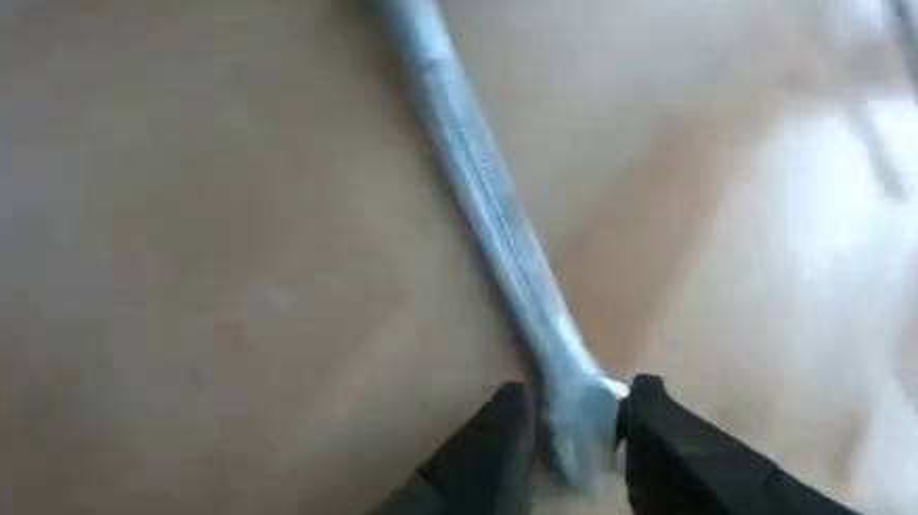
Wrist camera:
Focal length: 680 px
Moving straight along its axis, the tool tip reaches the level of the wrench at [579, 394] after 1.7 cm.
